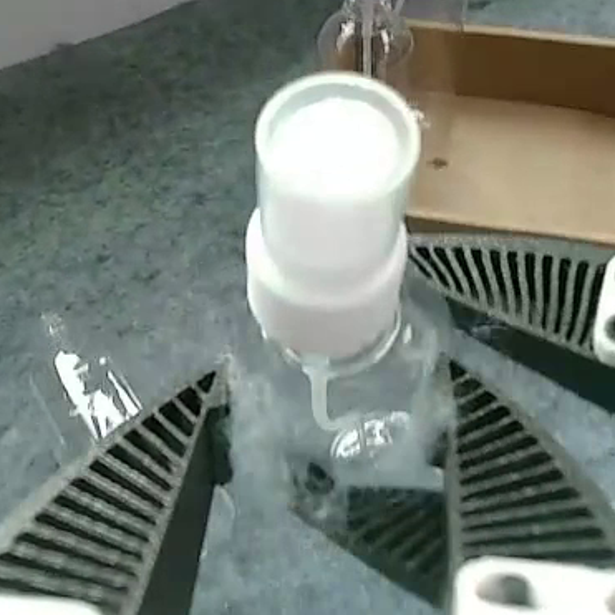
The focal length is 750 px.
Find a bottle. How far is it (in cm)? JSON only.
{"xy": [345, 367], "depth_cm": 11.3}
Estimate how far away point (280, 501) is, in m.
0.114
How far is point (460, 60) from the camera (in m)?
0.403
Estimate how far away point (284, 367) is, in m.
0.113
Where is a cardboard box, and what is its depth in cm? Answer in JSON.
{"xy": [544, 138], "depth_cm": 39.2}
